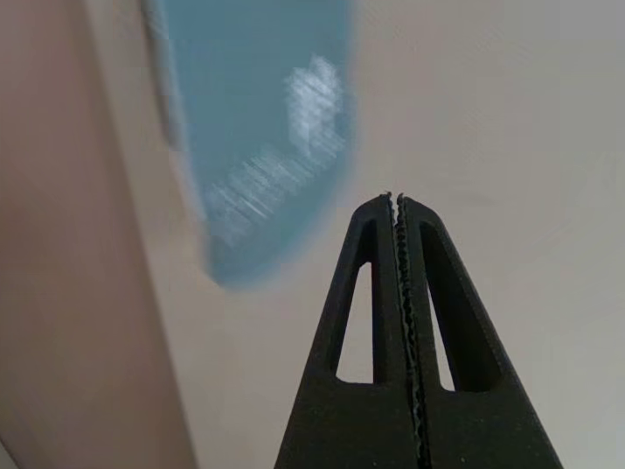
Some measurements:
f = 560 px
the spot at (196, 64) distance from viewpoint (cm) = 22.9
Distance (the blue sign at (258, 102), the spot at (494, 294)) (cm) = 14.9
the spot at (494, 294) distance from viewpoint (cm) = 27.9
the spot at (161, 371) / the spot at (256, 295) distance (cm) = 24.7
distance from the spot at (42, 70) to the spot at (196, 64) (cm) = 16.3
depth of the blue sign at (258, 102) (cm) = 23.6
